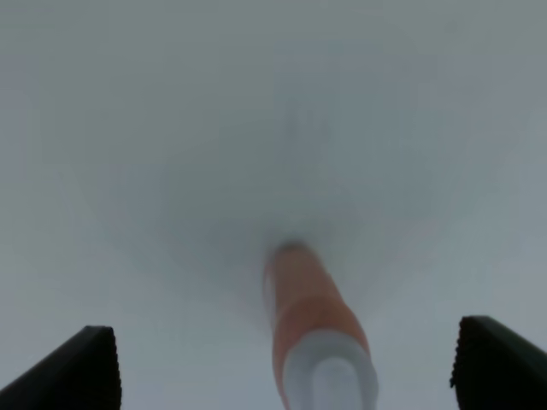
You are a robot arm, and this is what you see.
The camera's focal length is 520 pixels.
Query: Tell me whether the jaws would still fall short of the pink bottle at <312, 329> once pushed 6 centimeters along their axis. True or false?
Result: False.
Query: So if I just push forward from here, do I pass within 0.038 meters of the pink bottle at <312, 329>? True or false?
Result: True.
